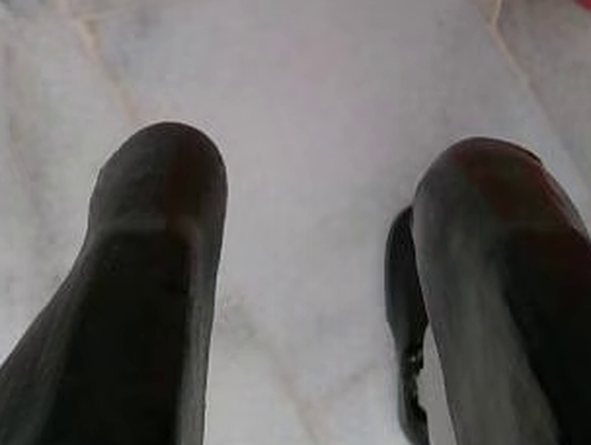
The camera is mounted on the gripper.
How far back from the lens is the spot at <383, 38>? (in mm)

658 millimetres

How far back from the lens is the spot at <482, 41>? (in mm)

652 millimetres

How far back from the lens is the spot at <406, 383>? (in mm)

669 millimetres

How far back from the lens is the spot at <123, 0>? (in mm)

676 millimetres

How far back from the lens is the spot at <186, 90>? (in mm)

676 millimetres

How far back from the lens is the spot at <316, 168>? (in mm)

669 millimetres

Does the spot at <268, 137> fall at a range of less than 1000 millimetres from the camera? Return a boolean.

true

